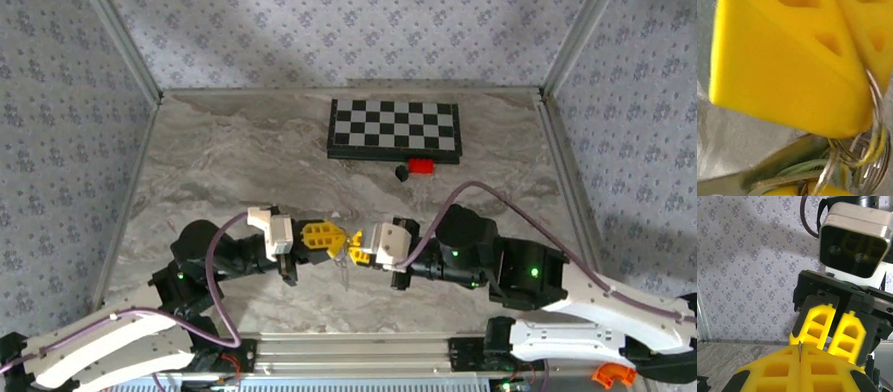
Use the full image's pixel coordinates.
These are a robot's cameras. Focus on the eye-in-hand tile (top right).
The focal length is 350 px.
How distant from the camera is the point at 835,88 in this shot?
7.0 cm

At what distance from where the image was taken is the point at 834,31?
72mm

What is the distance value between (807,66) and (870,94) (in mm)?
14

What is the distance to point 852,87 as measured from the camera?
0.226ft

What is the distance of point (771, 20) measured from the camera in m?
0.07

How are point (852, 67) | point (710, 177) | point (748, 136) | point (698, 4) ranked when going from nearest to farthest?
point (852, 67) < point (698, 4) < point (710, 177) < point (748, 136)

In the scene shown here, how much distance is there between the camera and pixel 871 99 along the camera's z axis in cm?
7.1

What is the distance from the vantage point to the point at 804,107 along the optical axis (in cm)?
7.6

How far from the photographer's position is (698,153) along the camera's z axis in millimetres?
474

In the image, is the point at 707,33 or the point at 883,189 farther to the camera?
the point at 883,189

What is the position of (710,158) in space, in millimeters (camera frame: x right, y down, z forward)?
(-112, 79, 475)

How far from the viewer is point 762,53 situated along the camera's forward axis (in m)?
0.07

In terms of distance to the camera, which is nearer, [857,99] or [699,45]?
[857,99]

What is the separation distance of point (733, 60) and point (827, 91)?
0.02 meters

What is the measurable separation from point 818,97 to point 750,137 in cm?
45.1

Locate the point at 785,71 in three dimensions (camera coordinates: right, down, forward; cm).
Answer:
(-0.2, -0.5, 7.3)

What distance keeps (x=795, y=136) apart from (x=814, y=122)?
46.7 cm

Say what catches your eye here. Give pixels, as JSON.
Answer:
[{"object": "keyring", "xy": [870, 145]}, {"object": "key", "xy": [718, 191]}]
